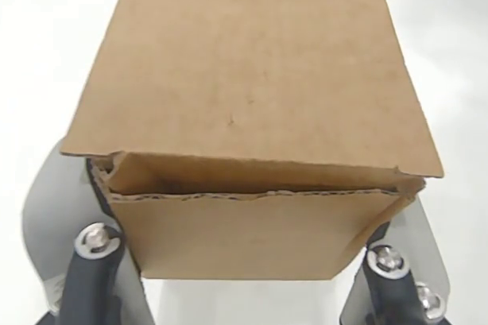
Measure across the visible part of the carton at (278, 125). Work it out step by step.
True size ≈ 8.0 cm
Opposite edges: (75, 111), (431, 137)
Size in pixels = √((431 - 75)² + (137 - 111)²) = 357 px
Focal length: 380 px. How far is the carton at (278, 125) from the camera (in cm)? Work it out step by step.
Depth = focal length · true size / size in pixels = 380 · 8.0 / 357 = 8.5 cm
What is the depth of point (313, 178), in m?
0.084
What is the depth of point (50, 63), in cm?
29.6
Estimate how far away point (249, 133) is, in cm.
8.2
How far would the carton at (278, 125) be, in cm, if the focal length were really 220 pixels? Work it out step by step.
Depth = focal length · true size / size in pixels = 220 · 8.0 / 357 = 4.9 cm
